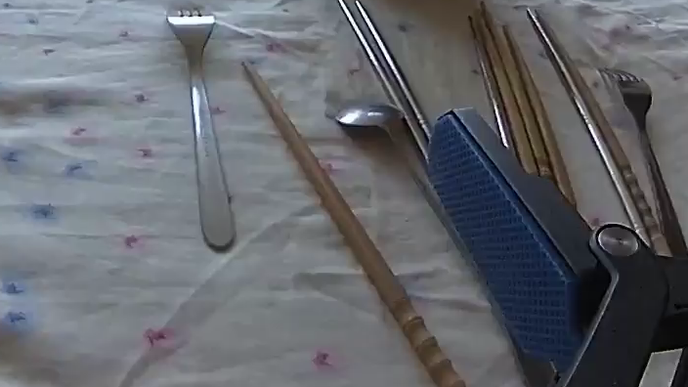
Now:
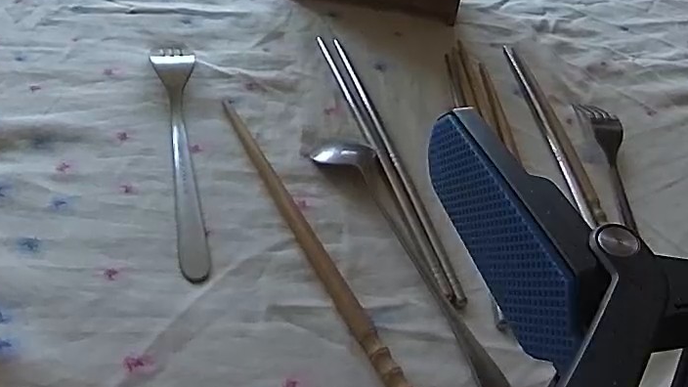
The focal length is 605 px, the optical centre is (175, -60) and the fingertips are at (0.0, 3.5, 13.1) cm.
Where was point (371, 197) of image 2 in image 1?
[400, 159]
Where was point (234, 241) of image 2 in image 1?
[258, 206]
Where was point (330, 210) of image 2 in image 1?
[358, 173]
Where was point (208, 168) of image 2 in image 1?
[230, 131]
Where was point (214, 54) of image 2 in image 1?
[233, 14]
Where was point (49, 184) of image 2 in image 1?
[64, 148]
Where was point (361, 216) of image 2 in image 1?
[390, 179]
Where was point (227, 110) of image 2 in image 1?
[248, 71]
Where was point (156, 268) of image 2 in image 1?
[178, 235]
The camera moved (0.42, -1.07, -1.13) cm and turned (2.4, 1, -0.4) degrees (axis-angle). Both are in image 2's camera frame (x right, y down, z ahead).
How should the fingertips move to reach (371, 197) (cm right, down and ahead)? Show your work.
In image 1: (400, 159)
Lens distortion: large, but it has little effect on this depth
With the camera's turn undone = (400, 159) rotated by (-2.4, -1, 0.4) degrees = (390, 188)
Disparity in x = 390 - 371 = 19 px
Pixels from centre = 390 - 175 = 215 px
Depth = (focal length * move right - pixels from centre * move ahead) / disparity = (605 * 0.42 - 215 * (-1.13)) / 19 = (254.1 - (-242.95)) / 19 = 497.05 / 19 = 26.2 cm
Right of the camera ≈ 9.5 cm
Down from the camera ≈ 12.4 cm
From the fingertips = (right, down, depth) - fingertips = (9.5, 12.4, 26.2) - (0.0, 3.5, 13.1) = (9.5, 8.9, 13.1) cm
If I closed now, would that point be between the fingertips? no
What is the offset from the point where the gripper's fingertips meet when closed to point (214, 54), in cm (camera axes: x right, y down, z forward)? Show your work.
In image 1: (233, 14)
Lens distortion: small
With the camera's turn undone = (233, 14) rotated by (-2.4, -1, 0.4) degrees = (222, 40)
Disparity in y = 40 - 54 = -14 px
Pixels from centre = 40 - (-60) = 100 px
Depth = (focal length * move down - pixels from centre * move ahead) / disparity = (605 * (-1.07) - 100 * (-1.13)) / (-14) = (-647.35 - (-113)) / (-14) = -534.35 / (-14) = 38.2 cm
Right of the camera = (x - centre x) * depth / focal length = (214 - 175) * 38.2 / 605 = 2.5 cm
Down from the camera = (y - centre y) * depth / focal length = (54 - (-60)) * 38.2 / 605 = 7.2 cm
From the fingertips = (right, down, depth) - fingertips = (2.5, 7.2, 38.2) - (0.0, 3.5, 13.1) = (2.5, 3.7, 25.1) cm
If I closed now, would that point be between the fingertips? no
